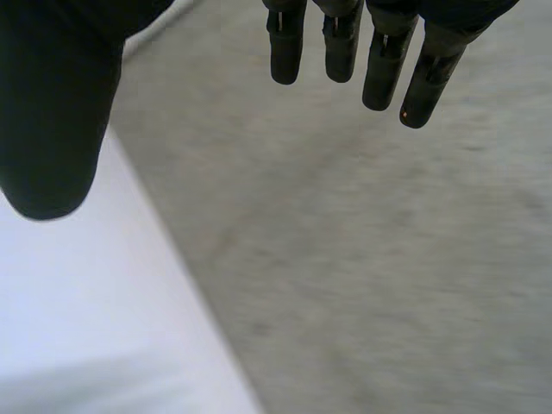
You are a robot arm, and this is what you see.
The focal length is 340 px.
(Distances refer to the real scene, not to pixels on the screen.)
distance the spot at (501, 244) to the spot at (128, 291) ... 57.3 centimetres.
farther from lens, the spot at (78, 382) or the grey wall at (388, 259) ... The grey wall at (388, 259).
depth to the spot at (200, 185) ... 73.3 centimetres.
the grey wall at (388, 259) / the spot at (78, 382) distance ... 47.3 centimetres.
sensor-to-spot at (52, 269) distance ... 36.1 centimetres.
